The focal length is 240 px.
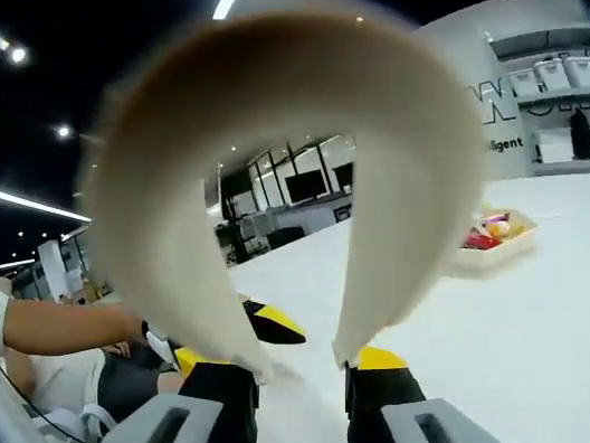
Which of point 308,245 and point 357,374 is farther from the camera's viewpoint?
point 308,245

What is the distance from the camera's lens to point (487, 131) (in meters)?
1.756

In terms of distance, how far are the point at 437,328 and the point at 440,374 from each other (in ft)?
0.194

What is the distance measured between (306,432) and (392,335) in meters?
0.121

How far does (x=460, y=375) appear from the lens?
4.27 inches

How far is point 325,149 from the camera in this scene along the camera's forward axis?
4.408 m

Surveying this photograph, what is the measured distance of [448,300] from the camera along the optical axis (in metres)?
0.204

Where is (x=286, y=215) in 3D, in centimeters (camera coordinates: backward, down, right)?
(-300.7, -7.8, -10.6)

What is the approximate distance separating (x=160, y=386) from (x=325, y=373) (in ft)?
1.535

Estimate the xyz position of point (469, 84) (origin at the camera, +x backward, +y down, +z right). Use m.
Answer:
(-1.701, -1.531, 1.864)

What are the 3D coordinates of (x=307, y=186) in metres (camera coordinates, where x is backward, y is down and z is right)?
(-3.054, -0.459, 0.167)

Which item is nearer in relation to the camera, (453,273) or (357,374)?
(357,374)

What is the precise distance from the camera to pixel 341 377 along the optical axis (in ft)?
0.516

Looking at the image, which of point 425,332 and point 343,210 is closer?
point 425,332

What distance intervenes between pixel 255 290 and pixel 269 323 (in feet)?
0.803

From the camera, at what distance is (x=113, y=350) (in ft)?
1.762

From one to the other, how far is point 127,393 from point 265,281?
0.482m

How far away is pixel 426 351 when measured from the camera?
150 millimetres

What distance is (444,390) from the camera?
104 millimetres

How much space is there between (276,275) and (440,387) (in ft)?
1.323

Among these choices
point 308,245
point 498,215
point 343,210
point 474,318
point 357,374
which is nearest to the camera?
point 357,374

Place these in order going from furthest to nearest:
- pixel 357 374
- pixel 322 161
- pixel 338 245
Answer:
pixel 322 161
pixel 338 245
pixel 357 374

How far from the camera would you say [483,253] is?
0.206 m
